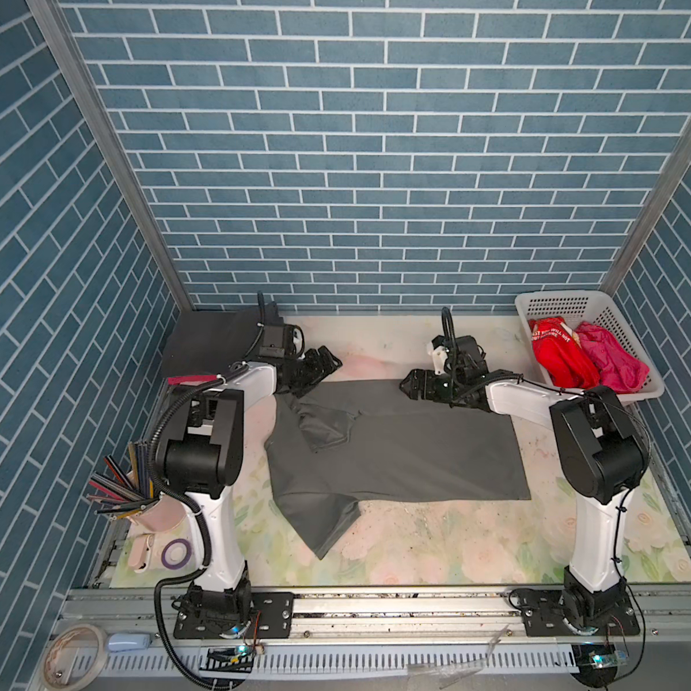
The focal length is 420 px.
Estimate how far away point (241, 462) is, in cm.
59.6
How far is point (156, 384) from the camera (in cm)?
107.7
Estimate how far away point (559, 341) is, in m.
0.98
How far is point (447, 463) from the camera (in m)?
0.94
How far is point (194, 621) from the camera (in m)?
0.74
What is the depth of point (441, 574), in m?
0.81
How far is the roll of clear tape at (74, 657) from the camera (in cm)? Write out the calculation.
Opposite edges: (42, 657), (106, 657)
True span ≈ 10.5 cm
Span in the image = 106 - 42 = 64 px
Distance = focal length × true span / span in the image = 420 × 10.5 / 64 = 68.9 cm
